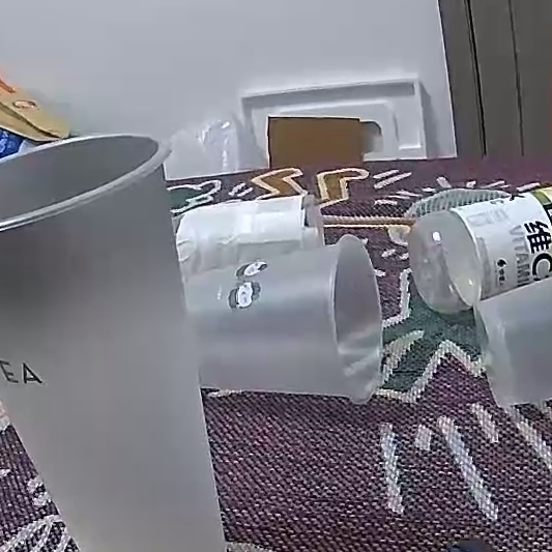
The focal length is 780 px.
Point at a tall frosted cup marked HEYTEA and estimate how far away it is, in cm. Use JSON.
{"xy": [53, 248], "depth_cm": 20.7}
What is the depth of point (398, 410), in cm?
39.0
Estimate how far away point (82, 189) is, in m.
0.267
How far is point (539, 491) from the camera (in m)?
0.315
